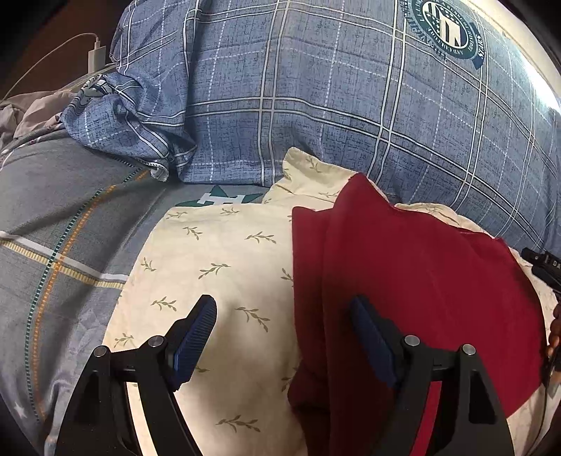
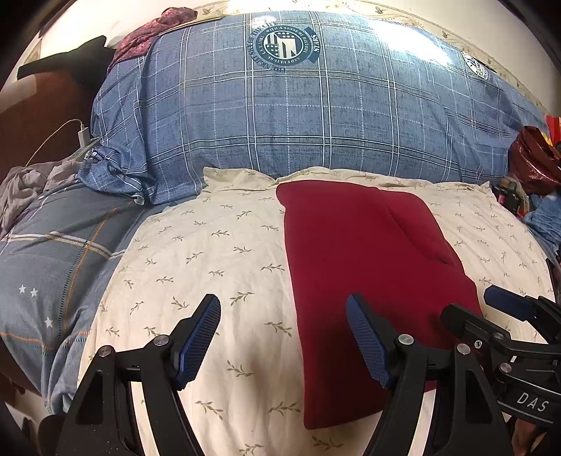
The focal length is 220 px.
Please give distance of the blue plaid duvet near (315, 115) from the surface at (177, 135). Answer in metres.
0.303
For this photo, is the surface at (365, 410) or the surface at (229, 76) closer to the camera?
surface at (365, 410)
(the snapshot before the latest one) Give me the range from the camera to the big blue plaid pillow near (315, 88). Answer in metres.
0.208
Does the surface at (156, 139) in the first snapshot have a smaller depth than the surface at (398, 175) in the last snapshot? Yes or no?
yes
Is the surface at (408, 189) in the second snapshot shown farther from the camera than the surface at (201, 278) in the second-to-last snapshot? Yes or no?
yes
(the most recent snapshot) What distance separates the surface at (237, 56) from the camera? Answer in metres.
0.336
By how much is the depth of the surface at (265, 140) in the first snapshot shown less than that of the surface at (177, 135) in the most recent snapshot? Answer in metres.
0.151
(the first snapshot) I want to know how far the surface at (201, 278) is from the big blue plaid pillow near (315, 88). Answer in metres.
0.239
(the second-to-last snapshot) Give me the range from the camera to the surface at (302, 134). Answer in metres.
0.234
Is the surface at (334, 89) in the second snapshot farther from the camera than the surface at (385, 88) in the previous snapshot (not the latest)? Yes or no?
yes
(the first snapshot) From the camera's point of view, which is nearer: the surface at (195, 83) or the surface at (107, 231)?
surface at (107, 231)
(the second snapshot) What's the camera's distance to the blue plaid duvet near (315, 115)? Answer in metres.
0.390
